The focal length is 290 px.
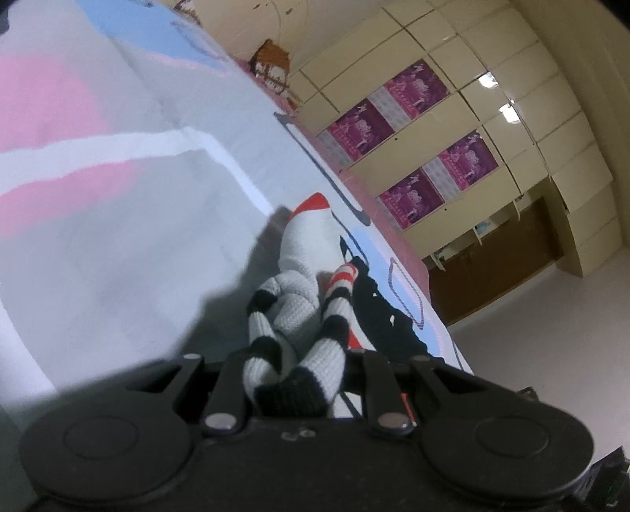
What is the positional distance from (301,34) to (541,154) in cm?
219.8

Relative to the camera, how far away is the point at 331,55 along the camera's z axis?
1.980m

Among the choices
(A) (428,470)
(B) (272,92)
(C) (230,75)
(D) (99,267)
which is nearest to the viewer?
(A) (428,470)

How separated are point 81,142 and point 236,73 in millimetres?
381

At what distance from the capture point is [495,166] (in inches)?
80.73

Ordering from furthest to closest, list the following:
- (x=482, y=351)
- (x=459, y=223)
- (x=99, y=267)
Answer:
(x=482, y=351), (x=459, y=223), (x=99, y=267)

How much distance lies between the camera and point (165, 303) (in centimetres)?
12.3

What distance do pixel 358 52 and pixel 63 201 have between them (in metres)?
2.577

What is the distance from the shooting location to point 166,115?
190 mm

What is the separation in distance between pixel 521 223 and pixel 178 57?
132.46 inches

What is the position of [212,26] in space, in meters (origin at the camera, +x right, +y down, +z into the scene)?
(-0.439, -1.088, 0.931)

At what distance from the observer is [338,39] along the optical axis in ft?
6.210

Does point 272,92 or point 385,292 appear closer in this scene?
point 385,292

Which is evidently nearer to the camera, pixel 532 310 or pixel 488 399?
pixel 488 399

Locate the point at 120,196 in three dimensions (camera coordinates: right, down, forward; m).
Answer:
(-0.098, -0.037, 0.127)

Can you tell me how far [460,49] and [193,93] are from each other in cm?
255.0

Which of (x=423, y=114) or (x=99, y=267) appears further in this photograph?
(x=423, y=114)

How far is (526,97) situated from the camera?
1666 mm

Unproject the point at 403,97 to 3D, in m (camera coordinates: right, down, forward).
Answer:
(0.760, -1.397, 2.021)

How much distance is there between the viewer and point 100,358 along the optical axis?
8.5 cm

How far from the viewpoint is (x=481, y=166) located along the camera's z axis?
6.873 feet

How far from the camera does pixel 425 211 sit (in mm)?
2412
